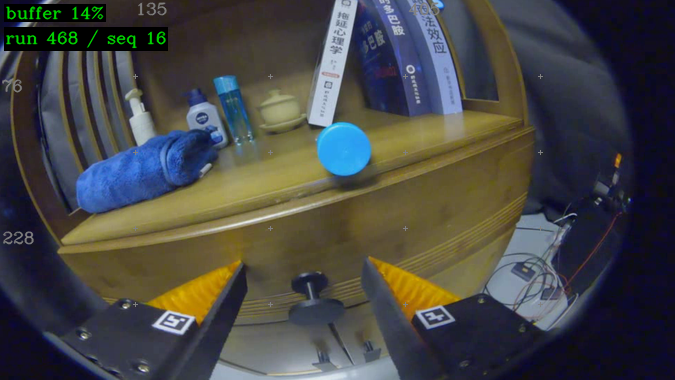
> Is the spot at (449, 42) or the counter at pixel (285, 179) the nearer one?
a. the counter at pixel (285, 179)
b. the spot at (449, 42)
a.
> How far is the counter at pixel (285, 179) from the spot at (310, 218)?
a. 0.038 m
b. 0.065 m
a.
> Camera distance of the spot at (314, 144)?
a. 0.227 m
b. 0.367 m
a.
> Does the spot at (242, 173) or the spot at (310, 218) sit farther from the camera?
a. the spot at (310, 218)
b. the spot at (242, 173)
b.
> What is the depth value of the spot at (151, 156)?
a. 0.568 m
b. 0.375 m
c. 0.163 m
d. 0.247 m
c.
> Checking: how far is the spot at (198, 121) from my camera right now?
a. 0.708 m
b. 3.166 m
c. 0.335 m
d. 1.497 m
c.
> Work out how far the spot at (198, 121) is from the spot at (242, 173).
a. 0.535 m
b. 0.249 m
b.
